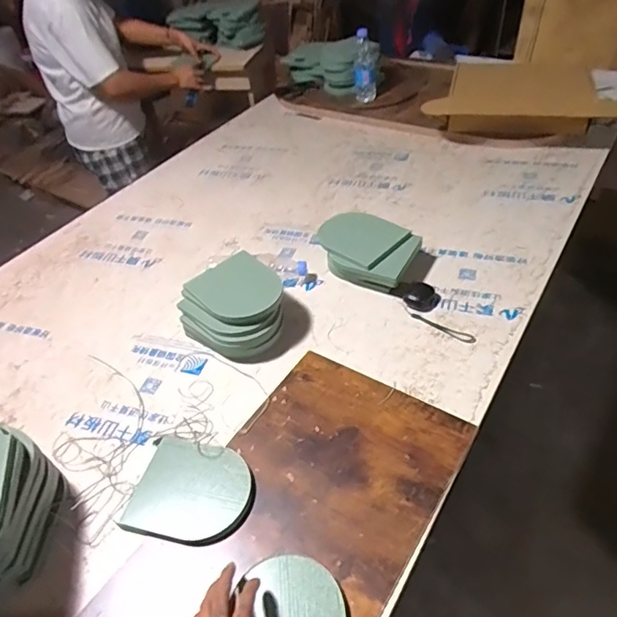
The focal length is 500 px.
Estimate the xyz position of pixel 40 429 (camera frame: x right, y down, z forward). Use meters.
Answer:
(-0.455, 0.206, 0.849)

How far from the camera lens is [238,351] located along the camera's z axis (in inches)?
35.21

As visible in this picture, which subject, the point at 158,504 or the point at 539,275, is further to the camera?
the point at 539,275

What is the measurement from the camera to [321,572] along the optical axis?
64.5 centimetres

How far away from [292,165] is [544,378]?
3.425 feet

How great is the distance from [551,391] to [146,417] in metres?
1.305

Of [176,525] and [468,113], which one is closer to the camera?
[176,525]

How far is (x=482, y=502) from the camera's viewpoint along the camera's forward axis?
4.885ft

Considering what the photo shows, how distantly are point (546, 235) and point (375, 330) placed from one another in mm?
470

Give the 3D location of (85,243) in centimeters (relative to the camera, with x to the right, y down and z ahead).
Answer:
(-54.0, -15.6, 120.8)

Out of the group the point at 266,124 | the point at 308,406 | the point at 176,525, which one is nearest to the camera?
the point at 176,525

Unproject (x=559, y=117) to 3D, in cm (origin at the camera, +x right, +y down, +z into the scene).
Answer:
(66.5, -50.6, 132.3)

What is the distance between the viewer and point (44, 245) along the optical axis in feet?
3.980

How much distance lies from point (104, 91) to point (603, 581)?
6.318 feet

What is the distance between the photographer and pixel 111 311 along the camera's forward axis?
107.5 cm

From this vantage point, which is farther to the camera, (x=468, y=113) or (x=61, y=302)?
(x=468, y=113)

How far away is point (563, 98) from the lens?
4.510 ft

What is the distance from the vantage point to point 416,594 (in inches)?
53.67

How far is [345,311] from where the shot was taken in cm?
99.9

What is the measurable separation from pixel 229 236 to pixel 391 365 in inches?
21.02

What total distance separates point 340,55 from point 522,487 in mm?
1463

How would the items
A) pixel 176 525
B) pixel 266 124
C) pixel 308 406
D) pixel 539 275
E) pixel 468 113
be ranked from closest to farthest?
pixel 176 525 → pixel 308 406 → pixel 539 275 → pixel 468 113 → pixel 266 124

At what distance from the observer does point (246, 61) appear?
1.812 metres
